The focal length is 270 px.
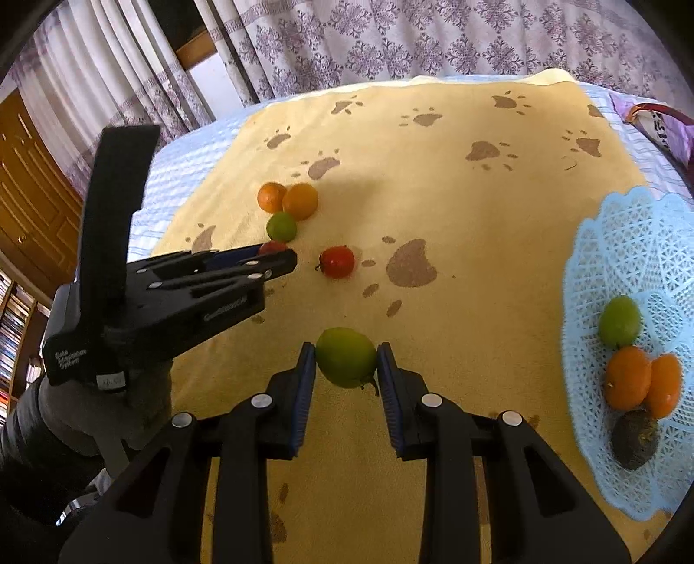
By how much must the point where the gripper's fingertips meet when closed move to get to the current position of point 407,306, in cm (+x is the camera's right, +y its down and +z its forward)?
(4.2, -2.2, 4.9)

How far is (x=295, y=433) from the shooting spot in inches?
2.67

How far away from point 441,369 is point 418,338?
2.6 cm

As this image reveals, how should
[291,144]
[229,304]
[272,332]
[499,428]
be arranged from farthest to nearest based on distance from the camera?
[291,144] > [272,332] > [229,304] > [499,428]

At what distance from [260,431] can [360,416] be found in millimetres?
96

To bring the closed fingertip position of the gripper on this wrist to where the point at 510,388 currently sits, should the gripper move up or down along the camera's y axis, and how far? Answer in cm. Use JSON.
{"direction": "down", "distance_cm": 2.4}

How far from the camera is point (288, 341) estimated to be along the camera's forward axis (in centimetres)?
19.5

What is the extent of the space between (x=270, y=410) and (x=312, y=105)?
49.9 cm

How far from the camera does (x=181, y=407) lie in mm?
183

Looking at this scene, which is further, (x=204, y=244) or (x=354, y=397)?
(x=204, y=244)

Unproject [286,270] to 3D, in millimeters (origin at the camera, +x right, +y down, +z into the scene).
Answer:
(-42, -11, 192)

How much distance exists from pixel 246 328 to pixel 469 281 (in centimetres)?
17.9

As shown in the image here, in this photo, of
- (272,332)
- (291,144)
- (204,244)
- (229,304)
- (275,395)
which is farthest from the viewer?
(291,144)

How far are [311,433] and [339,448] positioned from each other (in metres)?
0.021

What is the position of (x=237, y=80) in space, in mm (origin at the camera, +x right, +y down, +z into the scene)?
(-341, -653, 617)

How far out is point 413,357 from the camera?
158mm

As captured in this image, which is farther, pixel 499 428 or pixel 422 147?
pixel 422 147

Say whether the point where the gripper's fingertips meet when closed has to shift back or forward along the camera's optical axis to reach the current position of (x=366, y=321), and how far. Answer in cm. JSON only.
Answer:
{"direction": "forward", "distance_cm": 5.4}

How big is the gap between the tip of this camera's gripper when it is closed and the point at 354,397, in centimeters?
4.3

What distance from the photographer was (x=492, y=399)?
0.413 ft

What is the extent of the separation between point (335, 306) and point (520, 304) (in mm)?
132

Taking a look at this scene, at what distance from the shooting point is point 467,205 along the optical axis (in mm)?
203

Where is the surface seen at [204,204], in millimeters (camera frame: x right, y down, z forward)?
(-203, -117, 339)

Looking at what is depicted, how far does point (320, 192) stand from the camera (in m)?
0.274

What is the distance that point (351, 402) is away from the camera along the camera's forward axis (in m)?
0.155

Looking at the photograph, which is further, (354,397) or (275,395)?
(354,397)

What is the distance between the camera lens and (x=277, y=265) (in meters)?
0.176
